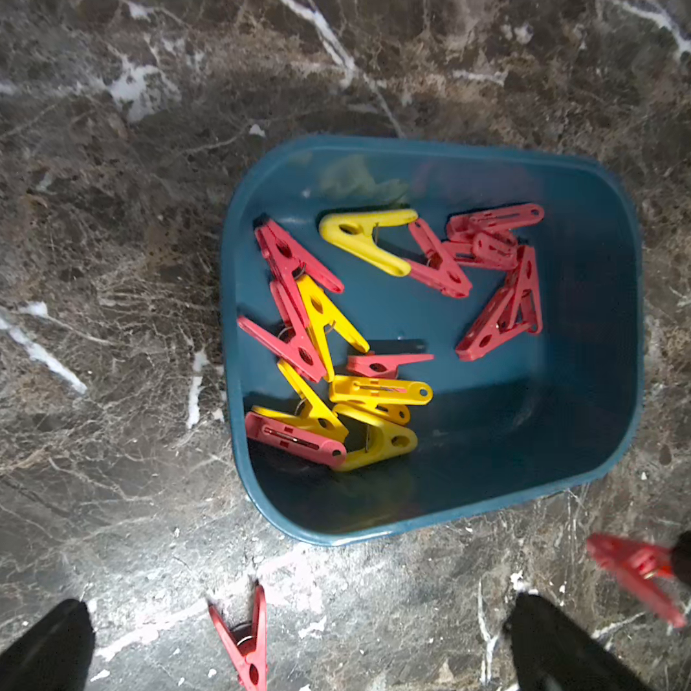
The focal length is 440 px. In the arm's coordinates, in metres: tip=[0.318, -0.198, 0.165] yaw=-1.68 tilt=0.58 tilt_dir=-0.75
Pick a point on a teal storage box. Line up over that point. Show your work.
Teal storage box: pixel (524, 423)
Going straight down, the gripper lands at: (194, 466)
Error right in the picture ≈ 0.222 m
Error up in the picture ≈ 0.012 m
Picture right, in the arm's axes = (cos(yaw), sin(yaw)) = (cos(-1.68), sin(-1.68)) = (-0.109, -0.994)
Picture up, in the arm's axes = (-sin(yaw), cos(yaw)) = (0.994, -0.109)
Move = error right · picture right + error up · picture up = 0.222 · (-0.109, -0.994) + 0.012 · (0.994, -0.109) = (-0.012, -0.222) m
Target = tip + move = (0.318, -0.198) + (-0.012, -0.222) = (0.306, -0.420) m
Distance to move = √((-0.012)² + (-0.222)²) = 0.222 m
Lined up before moving (within 0.02 m)? 0.222 ≥ 0.02, so no
